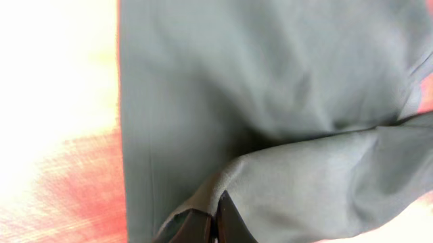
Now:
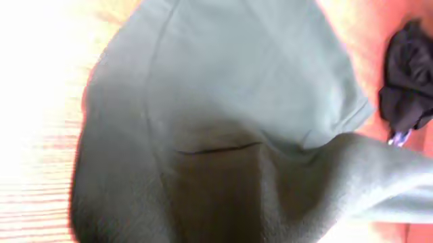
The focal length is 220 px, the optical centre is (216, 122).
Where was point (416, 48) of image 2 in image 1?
out of view
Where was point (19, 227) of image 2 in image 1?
out of view
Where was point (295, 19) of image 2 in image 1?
out of view
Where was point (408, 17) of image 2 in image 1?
out of view
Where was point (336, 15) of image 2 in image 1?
out of view
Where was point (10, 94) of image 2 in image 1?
out of view
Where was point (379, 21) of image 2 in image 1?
out of view
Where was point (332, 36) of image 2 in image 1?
out of view
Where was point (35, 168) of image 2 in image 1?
out of view
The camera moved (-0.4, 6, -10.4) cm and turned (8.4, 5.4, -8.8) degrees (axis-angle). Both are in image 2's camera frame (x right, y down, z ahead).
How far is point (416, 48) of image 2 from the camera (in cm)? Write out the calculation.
In image 1: out of view, so can't triangulate
Estimated depth ~ 52.4 cm
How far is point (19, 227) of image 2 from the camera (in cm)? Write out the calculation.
In image 1: out of view, so can't triangulate
Estimated depth ~ 20.7 cm
